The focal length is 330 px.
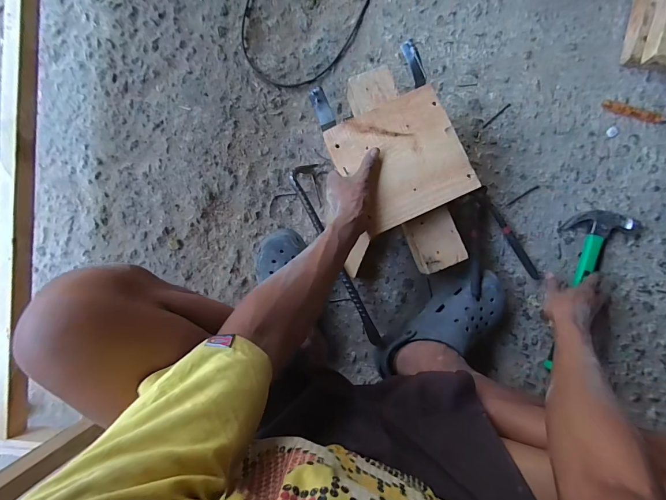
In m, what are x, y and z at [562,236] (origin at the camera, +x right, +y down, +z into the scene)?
(0.460, -0.027, 0.664)

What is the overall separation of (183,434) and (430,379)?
39.1 centimetres

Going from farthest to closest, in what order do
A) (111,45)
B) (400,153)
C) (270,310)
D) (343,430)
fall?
1. (111,45)
2. (400,153)
3. (343,430)
4. (270,310)

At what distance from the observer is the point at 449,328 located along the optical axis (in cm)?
58.5

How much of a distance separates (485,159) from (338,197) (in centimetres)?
34.7

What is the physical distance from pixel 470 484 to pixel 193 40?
95.3 centimetres

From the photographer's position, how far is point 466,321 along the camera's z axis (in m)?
0.59

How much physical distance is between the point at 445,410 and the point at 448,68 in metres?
0.65

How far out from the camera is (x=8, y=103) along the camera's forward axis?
61.3 cm

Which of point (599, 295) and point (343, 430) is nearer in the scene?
point (343, 430)

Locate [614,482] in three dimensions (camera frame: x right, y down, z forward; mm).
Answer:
(272, 225, 320)

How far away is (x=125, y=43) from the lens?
74.0cm

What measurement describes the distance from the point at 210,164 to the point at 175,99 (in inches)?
6.59

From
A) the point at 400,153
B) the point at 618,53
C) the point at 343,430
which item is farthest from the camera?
the point at 618,53

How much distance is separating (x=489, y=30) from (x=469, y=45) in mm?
49

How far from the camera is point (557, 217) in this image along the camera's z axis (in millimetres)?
667

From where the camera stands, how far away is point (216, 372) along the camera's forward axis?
28.4 centimetres

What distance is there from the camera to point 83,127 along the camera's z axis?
2.434 ft

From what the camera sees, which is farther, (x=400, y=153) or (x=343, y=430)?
(x=400, y=153)

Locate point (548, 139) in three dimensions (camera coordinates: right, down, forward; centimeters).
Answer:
(43.6, -22.4, 67.0)

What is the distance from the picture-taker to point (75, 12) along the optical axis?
752 millimetres

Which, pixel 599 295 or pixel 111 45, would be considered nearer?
pixel 599 295

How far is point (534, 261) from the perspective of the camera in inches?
26.55
